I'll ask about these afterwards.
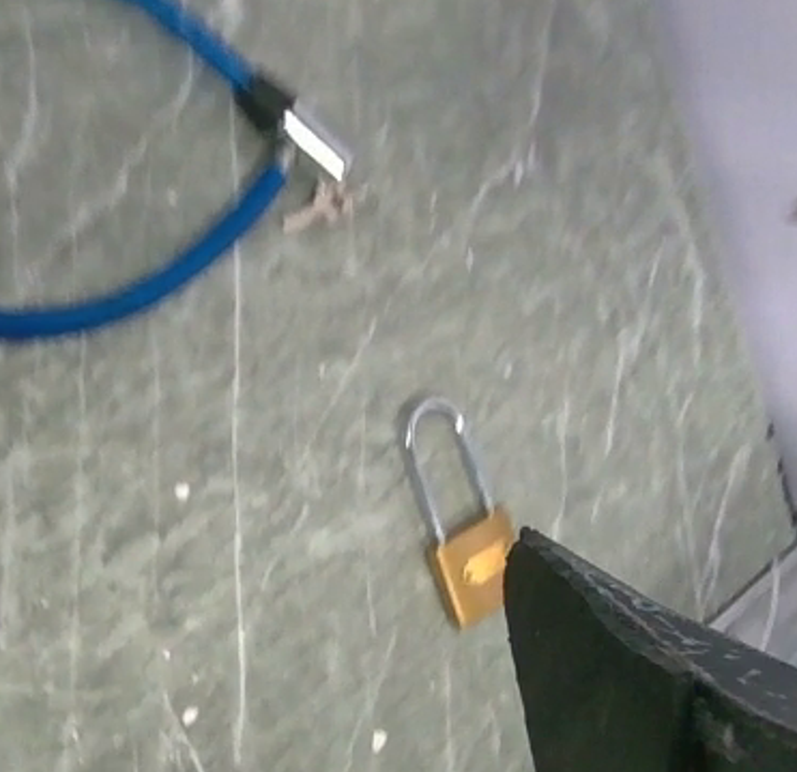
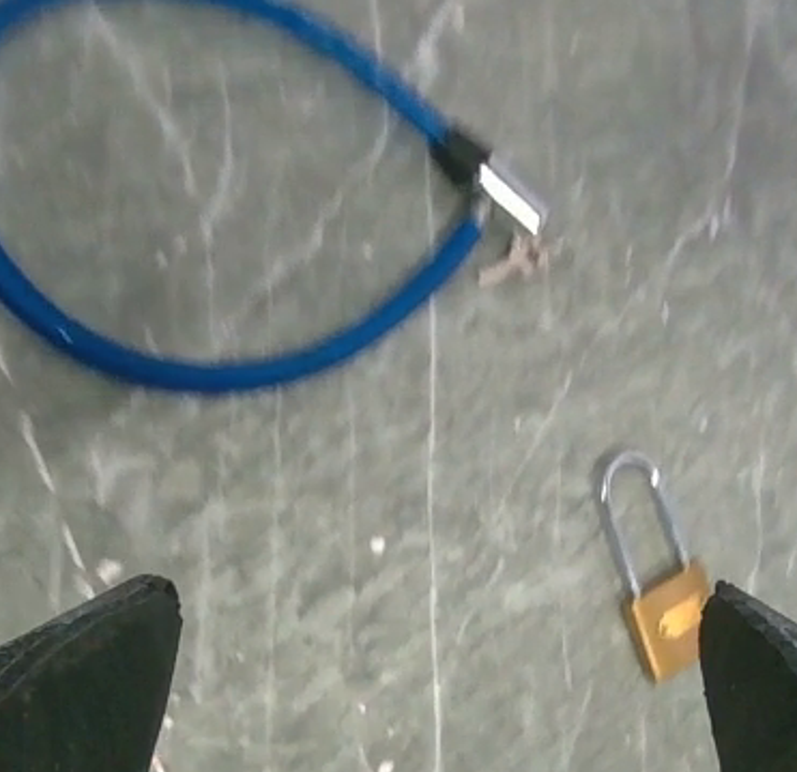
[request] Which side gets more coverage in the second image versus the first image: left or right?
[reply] left
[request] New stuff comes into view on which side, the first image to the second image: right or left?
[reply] left
